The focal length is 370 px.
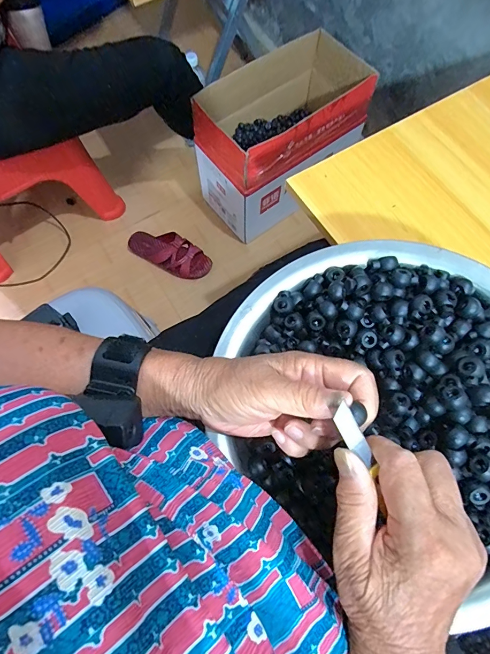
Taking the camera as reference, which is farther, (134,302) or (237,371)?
(134,302)

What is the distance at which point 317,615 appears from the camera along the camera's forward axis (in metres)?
0.212

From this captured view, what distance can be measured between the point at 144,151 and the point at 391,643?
4.082ft

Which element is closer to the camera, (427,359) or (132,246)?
(427,359)

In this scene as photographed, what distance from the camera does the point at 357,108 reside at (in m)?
0.849

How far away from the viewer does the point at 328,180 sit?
1.519 ft

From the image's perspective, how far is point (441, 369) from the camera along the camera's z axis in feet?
0.970

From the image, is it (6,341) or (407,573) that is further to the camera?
(6,341)

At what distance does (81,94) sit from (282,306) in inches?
27.61

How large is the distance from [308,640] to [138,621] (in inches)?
4.57

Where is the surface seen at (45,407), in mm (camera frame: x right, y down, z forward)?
(-105, 42, 193)

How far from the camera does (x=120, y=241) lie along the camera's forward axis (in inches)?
40.19

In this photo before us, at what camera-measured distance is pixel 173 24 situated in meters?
1.198

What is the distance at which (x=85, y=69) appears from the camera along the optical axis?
0.710m

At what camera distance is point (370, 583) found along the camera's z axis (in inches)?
7.73

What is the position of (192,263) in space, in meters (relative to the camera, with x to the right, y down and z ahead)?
(-0.138, -0.168, 0.971)

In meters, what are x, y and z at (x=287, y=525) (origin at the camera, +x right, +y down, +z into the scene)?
(0.029, 0.137, 0.253)

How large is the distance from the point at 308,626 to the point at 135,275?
0.888m

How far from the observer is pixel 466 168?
0.477 meters

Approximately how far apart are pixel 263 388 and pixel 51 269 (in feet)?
3.110

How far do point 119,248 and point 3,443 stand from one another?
925mm

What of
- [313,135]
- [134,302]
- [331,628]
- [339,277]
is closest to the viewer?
[331,628]

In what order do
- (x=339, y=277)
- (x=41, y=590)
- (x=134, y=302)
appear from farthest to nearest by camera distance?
(x=134, y=302), (x=339, y=277), (x=41, y=590)
